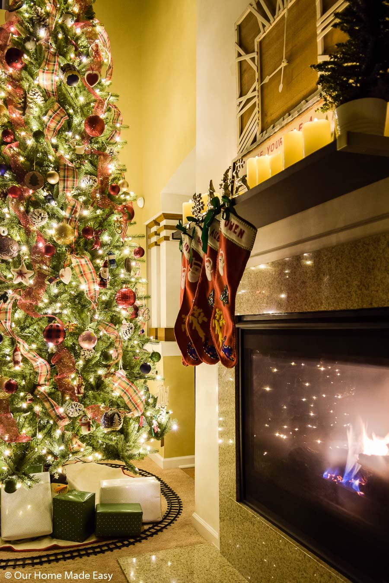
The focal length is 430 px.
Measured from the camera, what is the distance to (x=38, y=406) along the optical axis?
2.27 metres

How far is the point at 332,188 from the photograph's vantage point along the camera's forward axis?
135cm

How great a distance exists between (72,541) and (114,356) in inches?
40.0

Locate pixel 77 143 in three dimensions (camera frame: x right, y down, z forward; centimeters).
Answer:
(-67, -85, 248)

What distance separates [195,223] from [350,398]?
3.71 feet

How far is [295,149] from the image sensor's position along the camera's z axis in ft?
4.71

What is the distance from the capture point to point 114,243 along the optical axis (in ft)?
8.36

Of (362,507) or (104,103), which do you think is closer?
(362,507)

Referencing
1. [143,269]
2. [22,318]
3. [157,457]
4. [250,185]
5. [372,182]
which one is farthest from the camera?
[143,269]

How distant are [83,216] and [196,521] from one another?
6.15 ft

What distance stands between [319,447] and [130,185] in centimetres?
375

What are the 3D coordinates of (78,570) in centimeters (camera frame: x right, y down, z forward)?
(-54, 131, 204)

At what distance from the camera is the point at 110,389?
248 cm

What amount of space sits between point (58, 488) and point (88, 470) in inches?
28.4

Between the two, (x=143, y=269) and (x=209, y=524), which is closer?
(x=209, y=524)

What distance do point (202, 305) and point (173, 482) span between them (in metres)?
1.99

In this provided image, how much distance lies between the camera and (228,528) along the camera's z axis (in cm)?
208

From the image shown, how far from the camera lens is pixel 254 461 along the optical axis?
1.96 m

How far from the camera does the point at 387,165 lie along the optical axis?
44.5 inches

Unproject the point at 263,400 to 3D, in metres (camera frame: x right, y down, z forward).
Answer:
(0.30, 0.48, 1.90)

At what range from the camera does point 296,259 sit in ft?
5.41

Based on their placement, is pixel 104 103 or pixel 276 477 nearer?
pixel 276 477

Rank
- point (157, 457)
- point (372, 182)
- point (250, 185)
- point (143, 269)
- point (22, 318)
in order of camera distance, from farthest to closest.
point (143, 269), point (157, 457), point (22, 318), point (250, 185), point (372, 182)
